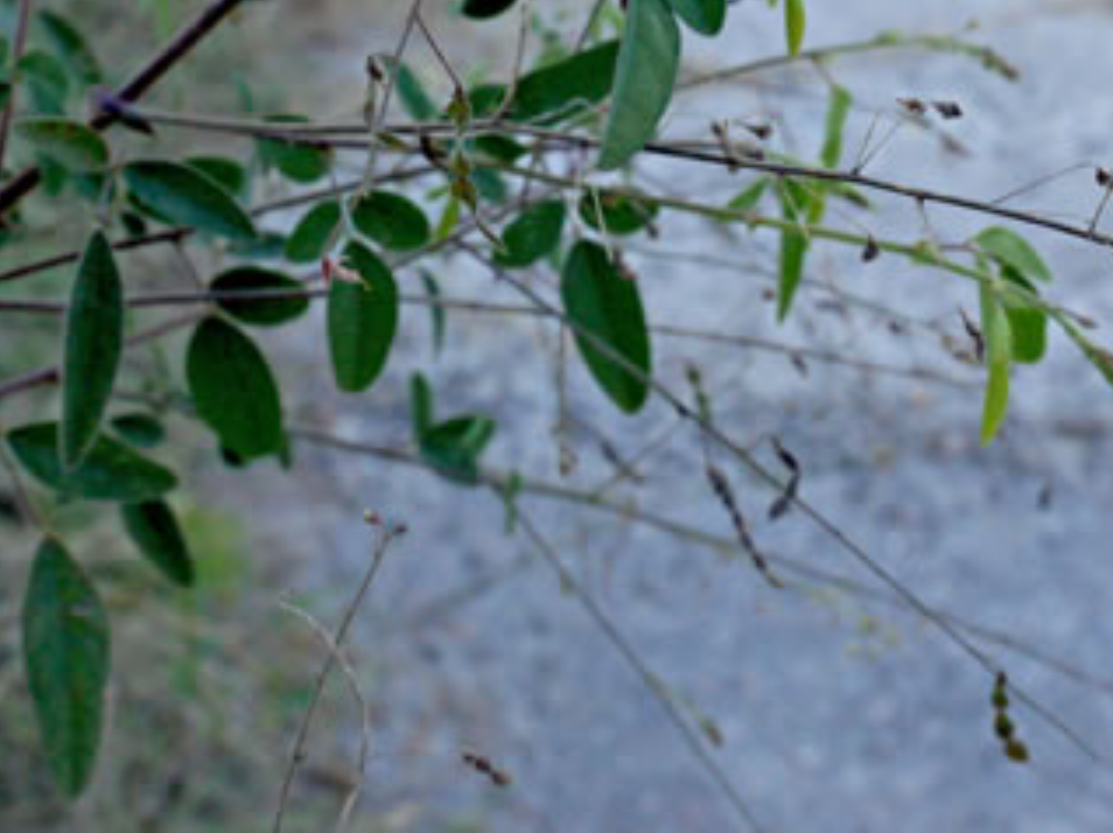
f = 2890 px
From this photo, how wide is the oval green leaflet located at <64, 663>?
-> 1.3 cm.
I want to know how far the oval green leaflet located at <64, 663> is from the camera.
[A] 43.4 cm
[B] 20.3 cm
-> A
